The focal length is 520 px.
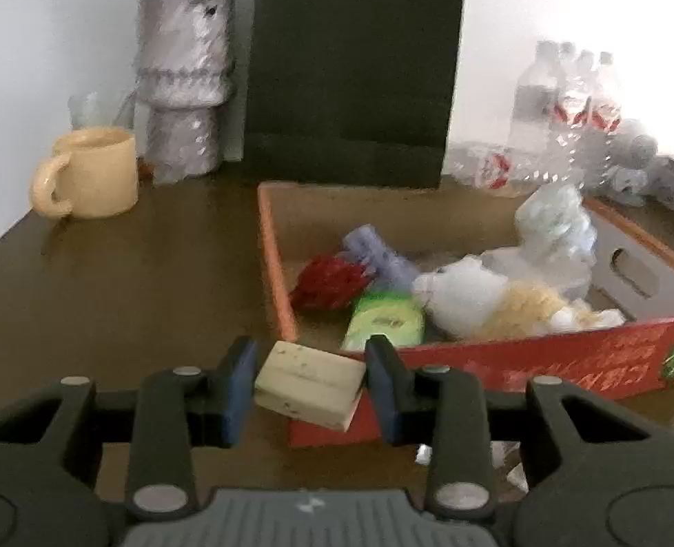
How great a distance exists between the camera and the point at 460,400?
94 millimetres

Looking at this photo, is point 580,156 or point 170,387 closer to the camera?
point 170,387

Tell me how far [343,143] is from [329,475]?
450 mm

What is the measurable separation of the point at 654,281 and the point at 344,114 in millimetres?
402

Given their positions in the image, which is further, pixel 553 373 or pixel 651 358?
pixel 651 358

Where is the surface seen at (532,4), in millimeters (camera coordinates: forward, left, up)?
(651, -298, 392)

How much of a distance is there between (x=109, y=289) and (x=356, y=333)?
20.9cm

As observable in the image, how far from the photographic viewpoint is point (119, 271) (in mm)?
421

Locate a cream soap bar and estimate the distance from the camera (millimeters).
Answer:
(310, 384), 140 millimeters

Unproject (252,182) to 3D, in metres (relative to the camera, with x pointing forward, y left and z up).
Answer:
(0.632, 0.106, 0.114)

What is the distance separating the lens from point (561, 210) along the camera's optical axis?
379mm

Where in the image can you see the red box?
(544, 366)

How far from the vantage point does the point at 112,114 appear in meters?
0.565

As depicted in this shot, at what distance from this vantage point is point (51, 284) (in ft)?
1.272

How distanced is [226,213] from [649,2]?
0.746 metres

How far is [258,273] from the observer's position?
1.458ft

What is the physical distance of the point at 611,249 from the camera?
1.470ft

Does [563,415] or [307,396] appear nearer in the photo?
[563,415]

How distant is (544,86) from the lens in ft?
2.293
